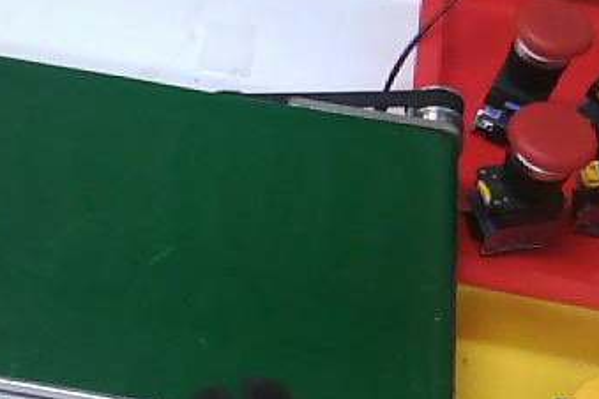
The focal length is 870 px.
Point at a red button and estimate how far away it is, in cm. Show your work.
Position in the image: (552, 140)
Endpoints: (523, 108), (579, 169)
Size in the image = √((579 − 523)² + (169 − 108)²) = 83 px
Physical size ≈ 3.6 cm
Depth = focal length × physical size / size in the image = 870 × 3.6 / 83 = 37.7 cm
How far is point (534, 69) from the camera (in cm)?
42.0
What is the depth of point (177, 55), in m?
0.49
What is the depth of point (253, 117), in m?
0.38
